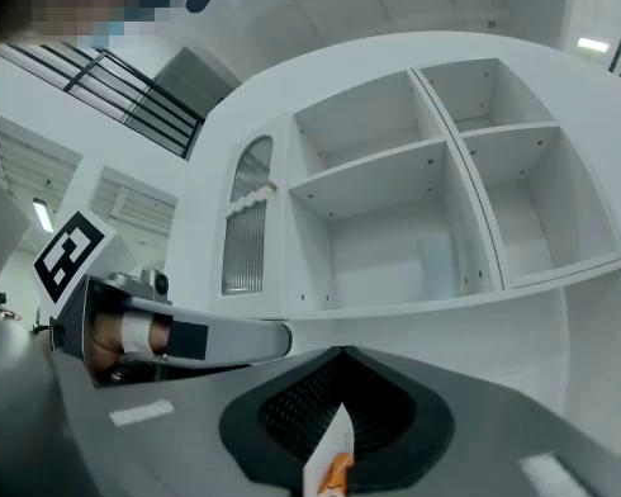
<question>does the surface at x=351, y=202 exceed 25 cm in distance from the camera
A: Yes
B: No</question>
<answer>A</answer>
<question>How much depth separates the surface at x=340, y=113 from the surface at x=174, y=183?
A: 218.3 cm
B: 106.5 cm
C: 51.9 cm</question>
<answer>B</answer>
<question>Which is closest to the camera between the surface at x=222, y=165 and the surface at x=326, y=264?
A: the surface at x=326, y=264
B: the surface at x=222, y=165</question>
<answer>A</answer>
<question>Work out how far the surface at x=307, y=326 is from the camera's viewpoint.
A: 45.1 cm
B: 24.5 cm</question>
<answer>A</answer>
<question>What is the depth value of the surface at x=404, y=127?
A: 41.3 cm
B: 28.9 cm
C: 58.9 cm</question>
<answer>C</answer>
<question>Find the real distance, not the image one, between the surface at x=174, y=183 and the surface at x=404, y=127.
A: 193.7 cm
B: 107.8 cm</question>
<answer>A</answer>
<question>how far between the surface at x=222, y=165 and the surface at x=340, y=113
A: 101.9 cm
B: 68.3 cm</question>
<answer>A</answer>
